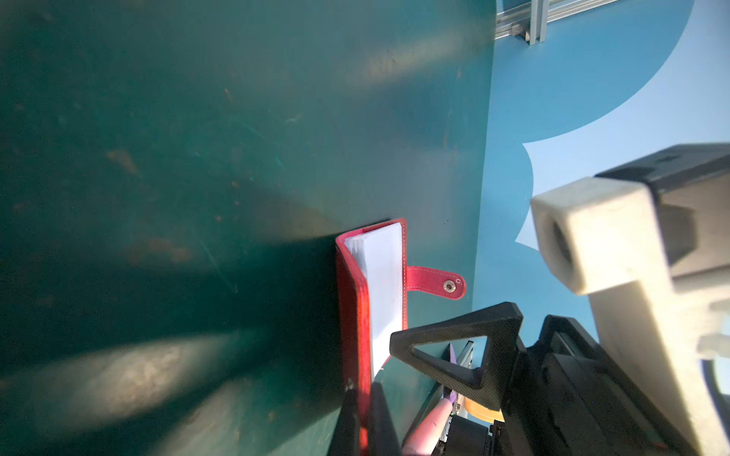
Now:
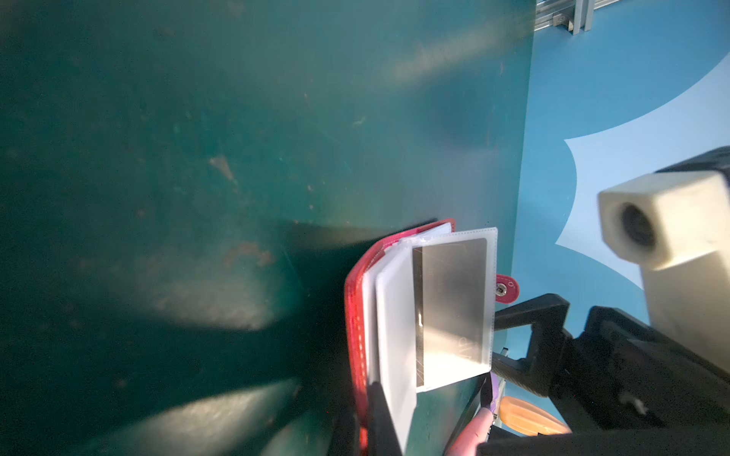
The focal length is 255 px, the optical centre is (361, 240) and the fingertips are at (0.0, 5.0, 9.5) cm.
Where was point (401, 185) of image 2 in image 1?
[346, 183]
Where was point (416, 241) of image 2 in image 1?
[359, 241]
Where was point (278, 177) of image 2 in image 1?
[195, 173]
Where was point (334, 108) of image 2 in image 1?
[264, 105]
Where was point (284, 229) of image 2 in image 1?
[204, 225]
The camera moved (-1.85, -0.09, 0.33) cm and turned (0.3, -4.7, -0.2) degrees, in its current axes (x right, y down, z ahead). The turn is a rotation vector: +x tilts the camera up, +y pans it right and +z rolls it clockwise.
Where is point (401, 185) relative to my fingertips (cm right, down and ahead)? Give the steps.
Same point in image 1: (346, 183)
Lens distortion: small
Without the rotation = (346, 183) rotated by (-0.3, 4.7, 0.2) degrees = (367, 184)
Parallax in x = 367 - 401 = -34 px
Pixels from centre = 367 - 361 = 6 px
Depth = (focal length * move right - pixels from centre * move ahead) / parallax = (255 * (-1.85) - 6 * 0.33) / (-34) = (-471.75 - 1.98) / (-34) = -473.73 / (-34) = 13.9 cm
Right of the camera: about 2.2 cm
Down from the camera: about -2.8 cm
From the fingertips = (right, down, depth) - fingertips = (2.2, -2.8, 13.9) - (0.0, 5.0, 9.5) = (2.2, -7.8, 4.4) cm
Would the fingertips close on that exact spot? no
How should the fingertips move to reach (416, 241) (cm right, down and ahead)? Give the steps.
Same point in image 1: (359, 241)
Lens distortion: small
Without the rotation = (359, 241) rotated by (-0.3, 4.7, 0.2) degrees = (380, 242)
Parallax in x = 380 - 416 = -36 px
Pixels from centre = 380 - 361 = 19 px
Depth = (focal length * move right - pixels from centre * move ahead) / parallax = (255 * (-1.85) - 19 * 0.33) / (-36) = (-471.75 - 6.27) / (-36) = -478.02 / (-36) = 13.3 cm
Right of the camera = (x - centre x) * depth / focal length = (416 - 361) * 13.3 / 255 = 2.9 cm
Down from the camera = (y - centre y) * depth / focal length = (241 - 240) * 13.3 / 255 = 0.1 cm
From the fingertips = (right, down, depth) - fingertips = (2.9, 0.1, 13.3) - (0.0, 5.0, 9.5) = (2.9, -4.9, 3.8) cm
Would the fingertips close on that exact spot? no
